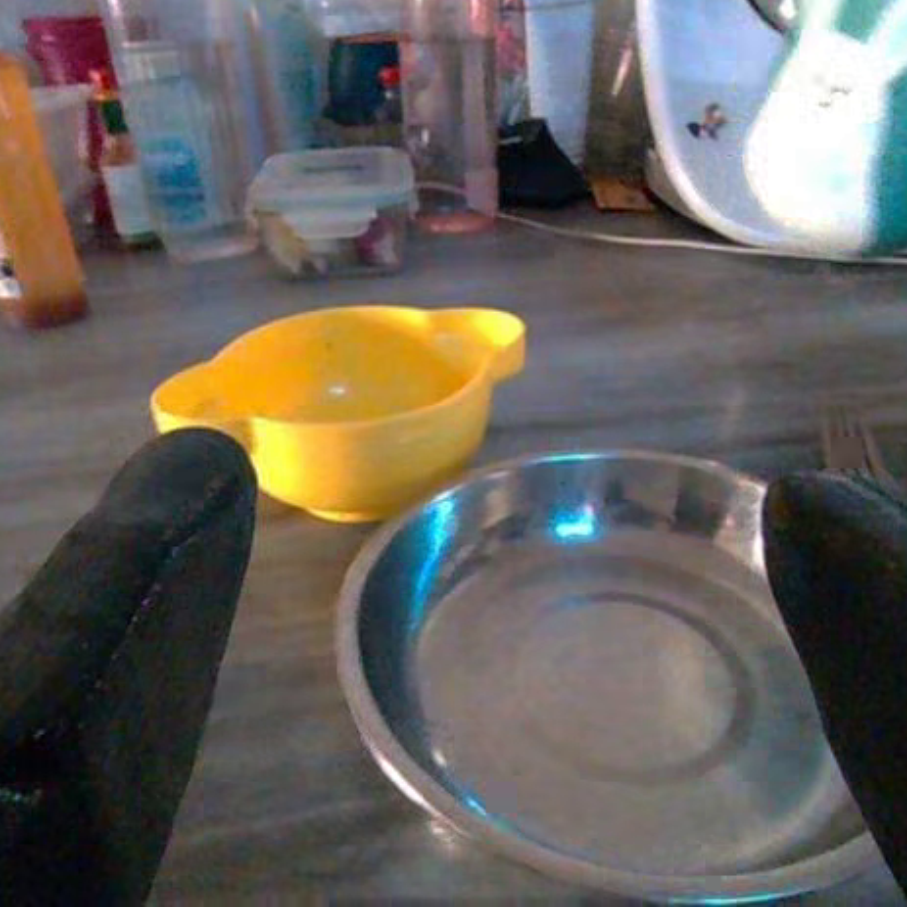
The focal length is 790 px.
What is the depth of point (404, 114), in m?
0.590
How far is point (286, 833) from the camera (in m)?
0.190
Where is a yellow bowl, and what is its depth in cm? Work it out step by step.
Position in the image: (373, 437)
Edges: (153, 413), (486, 413)
Apparent size = 486 - 153 = 333 px
Real size: about 11.1 cm
Depth = focal length * real size / apparent size = 790 * 11.1 / 333 = 26.3 cm
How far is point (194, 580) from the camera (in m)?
0.077
